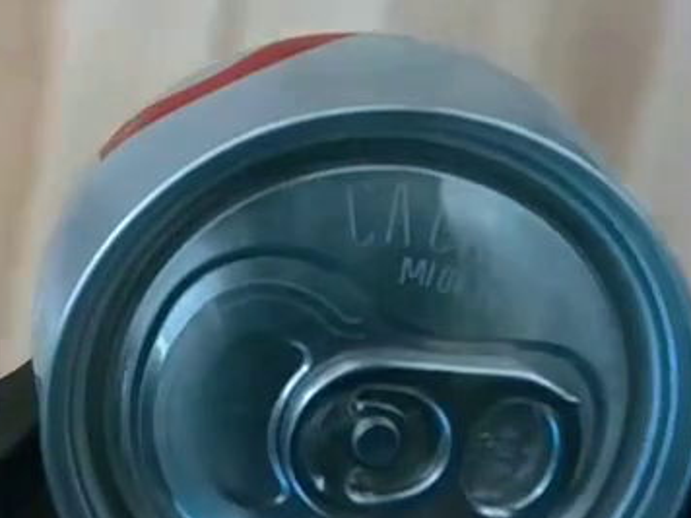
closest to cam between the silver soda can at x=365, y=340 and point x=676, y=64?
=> the silver soda can at x=365, y=340
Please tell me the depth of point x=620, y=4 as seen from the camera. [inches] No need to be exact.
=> approx. 7 in
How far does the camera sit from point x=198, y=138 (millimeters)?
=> approx. 60 mm
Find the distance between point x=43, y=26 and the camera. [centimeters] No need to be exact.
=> approx. 16 cm
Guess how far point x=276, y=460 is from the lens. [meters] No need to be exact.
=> approx. 0.06 m
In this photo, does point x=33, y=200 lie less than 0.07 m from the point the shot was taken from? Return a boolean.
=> false
